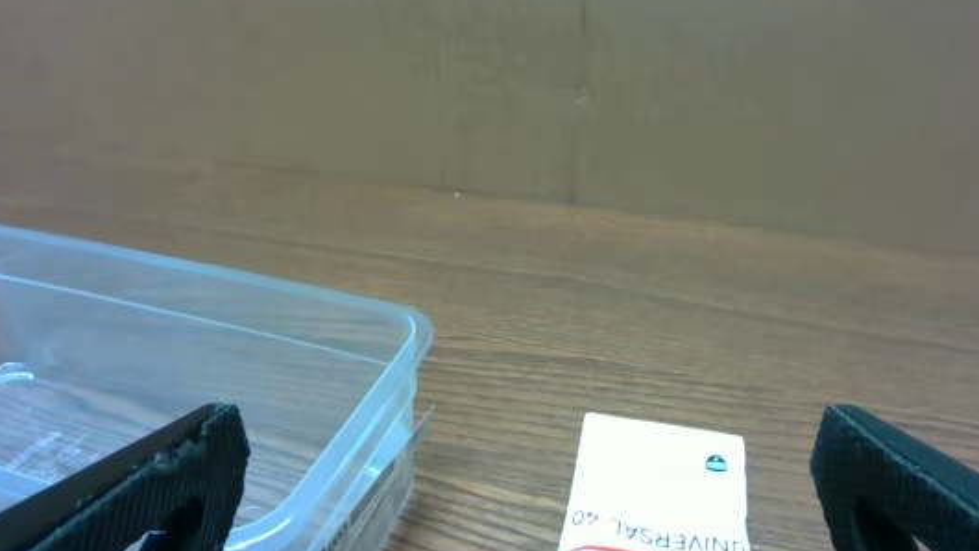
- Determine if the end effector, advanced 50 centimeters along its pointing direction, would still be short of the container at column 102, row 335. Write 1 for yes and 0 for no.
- 0
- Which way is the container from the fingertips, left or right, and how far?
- left by 26.3 centimeters
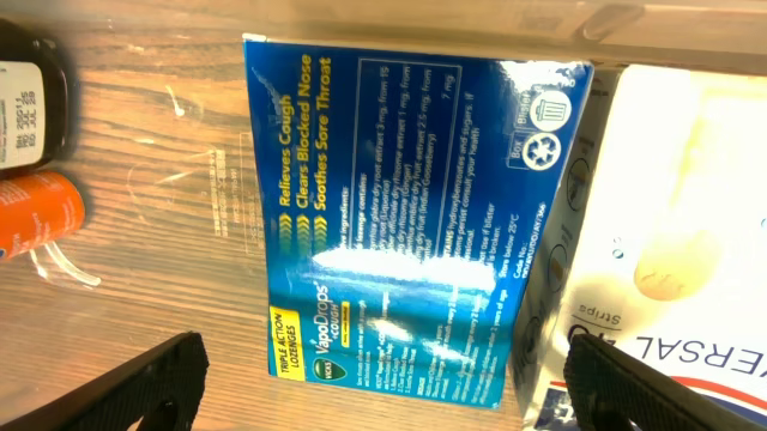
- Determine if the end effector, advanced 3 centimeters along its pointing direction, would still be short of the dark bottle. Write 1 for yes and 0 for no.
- 1
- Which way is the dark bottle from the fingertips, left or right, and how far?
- left by 11.9 centimeters
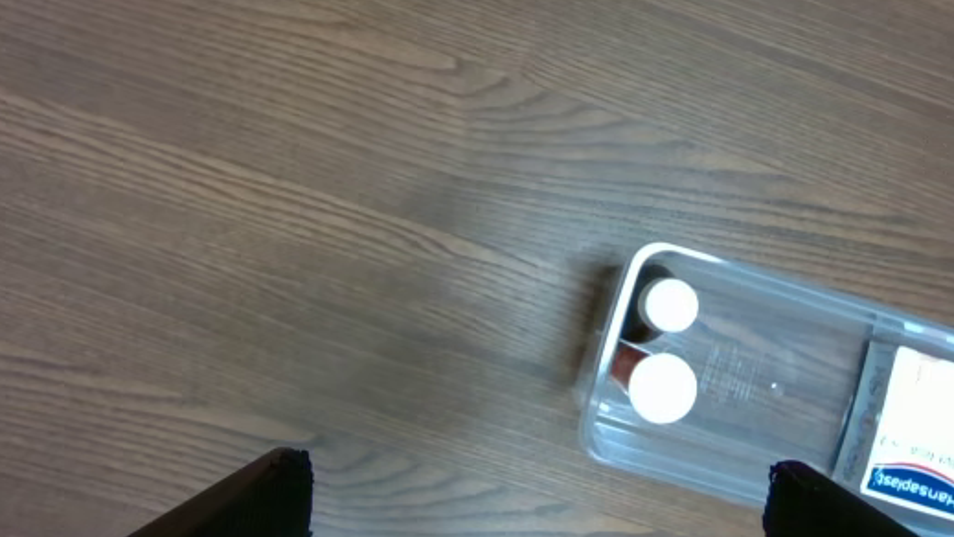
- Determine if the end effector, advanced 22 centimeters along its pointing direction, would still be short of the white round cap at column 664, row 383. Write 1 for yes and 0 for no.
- 0
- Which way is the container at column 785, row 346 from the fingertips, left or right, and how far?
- right by 18.7 centimeters
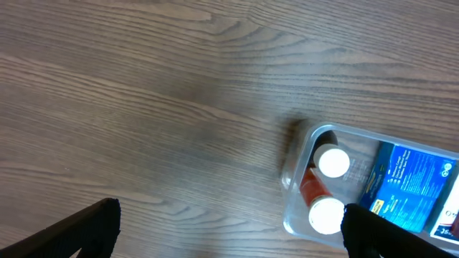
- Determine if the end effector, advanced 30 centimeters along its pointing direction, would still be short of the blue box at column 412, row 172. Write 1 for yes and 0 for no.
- 0
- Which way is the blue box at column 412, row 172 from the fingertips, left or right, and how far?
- right by 23.6 centimeters
